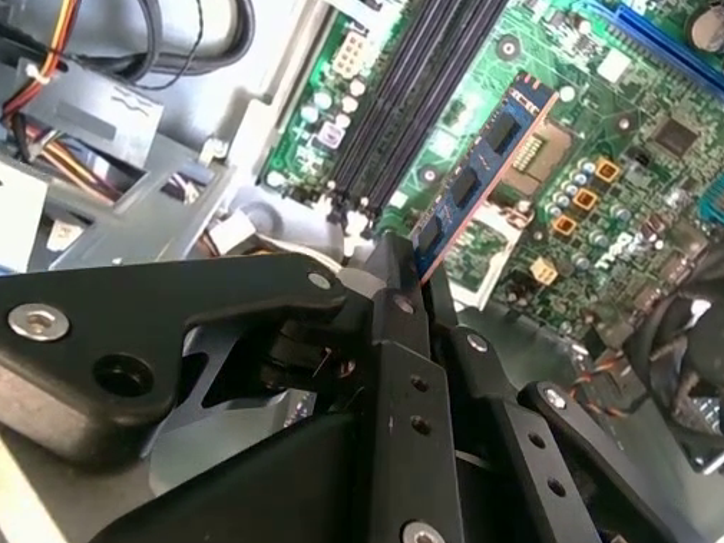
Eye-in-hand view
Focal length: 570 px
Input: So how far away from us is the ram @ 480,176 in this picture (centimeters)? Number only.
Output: 13.8
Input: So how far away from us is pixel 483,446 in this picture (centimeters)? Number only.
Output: 9.2
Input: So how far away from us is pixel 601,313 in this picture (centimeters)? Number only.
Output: 35.1
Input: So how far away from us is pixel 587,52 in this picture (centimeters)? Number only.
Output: 27.9
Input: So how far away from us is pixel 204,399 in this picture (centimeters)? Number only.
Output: 9.9
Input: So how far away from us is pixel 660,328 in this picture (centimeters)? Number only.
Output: 28.5
